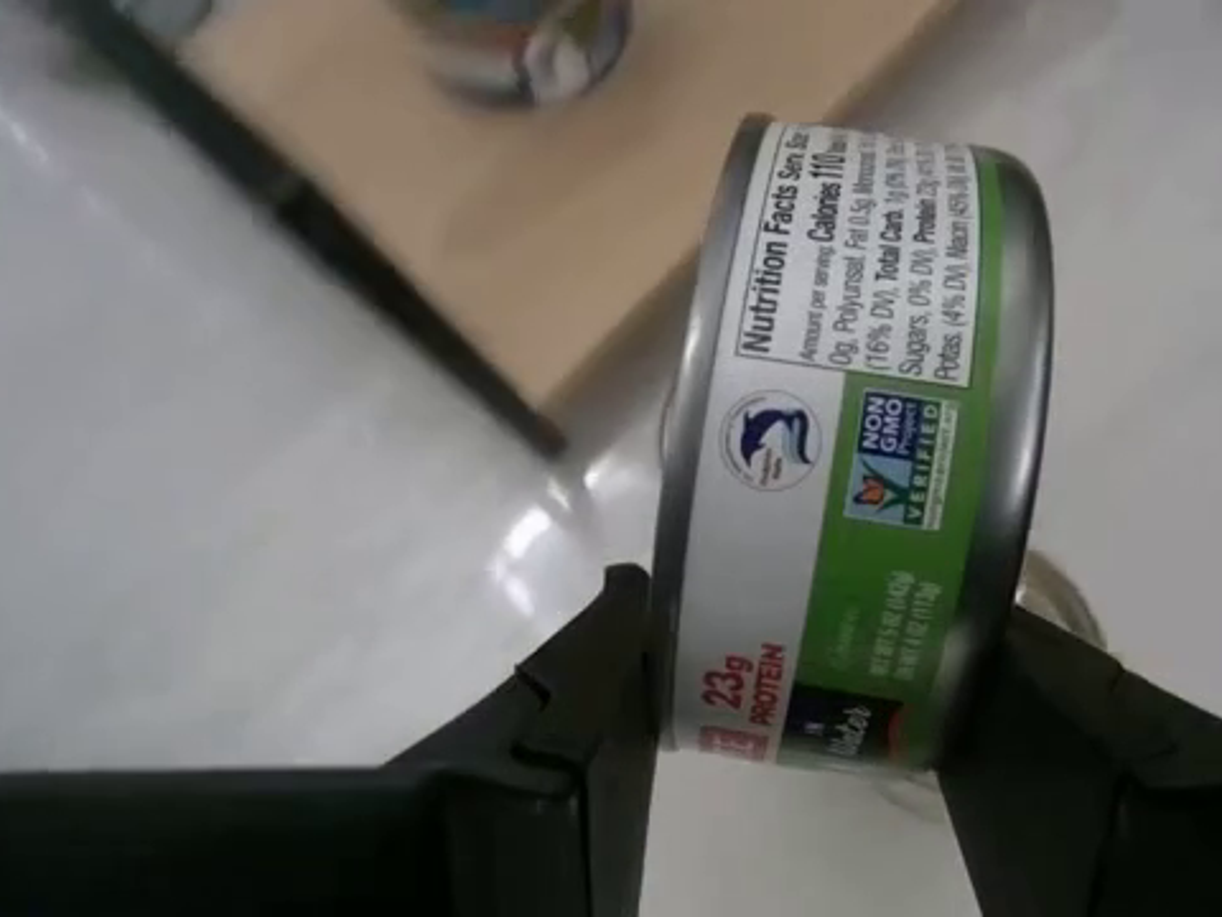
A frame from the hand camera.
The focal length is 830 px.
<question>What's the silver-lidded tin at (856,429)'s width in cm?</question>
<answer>3.5</answer>
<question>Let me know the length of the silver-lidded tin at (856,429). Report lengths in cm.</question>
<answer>7.0</answer>
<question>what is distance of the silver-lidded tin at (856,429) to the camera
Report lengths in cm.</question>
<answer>7.7</answer>
